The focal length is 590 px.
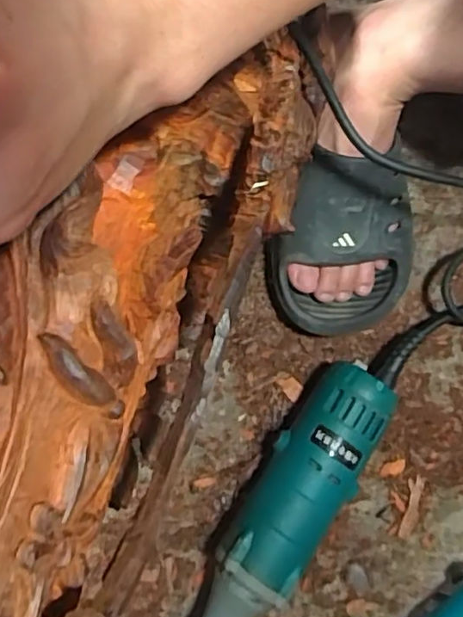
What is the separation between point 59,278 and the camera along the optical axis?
0.199 metres

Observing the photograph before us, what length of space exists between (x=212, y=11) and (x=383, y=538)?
368mm

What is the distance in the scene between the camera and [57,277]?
0.199 metres

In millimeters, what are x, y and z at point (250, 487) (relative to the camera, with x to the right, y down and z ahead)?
(13, 112, 405)

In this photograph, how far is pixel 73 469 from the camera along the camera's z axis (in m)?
0.201

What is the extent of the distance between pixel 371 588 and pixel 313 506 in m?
0.086

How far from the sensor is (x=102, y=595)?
21.5 cm

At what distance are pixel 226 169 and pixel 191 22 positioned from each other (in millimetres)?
113

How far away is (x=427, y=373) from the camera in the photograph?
446mm

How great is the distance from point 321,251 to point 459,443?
0.168 metres

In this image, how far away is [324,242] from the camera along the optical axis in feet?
1.342

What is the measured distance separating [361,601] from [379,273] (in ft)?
0.724

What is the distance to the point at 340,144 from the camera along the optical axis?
391 mm

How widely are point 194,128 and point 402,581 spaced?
0.331 metres

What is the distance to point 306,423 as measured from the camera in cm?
40.2

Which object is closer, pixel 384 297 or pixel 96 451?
pixel 96 451

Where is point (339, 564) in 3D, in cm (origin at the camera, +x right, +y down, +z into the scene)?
(7.4, 16.9, 43.1)

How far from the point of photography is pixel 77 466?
0.201 m

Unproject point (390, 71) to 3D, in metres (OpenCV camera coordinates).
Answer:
(0.103, -0.153, 0.364)
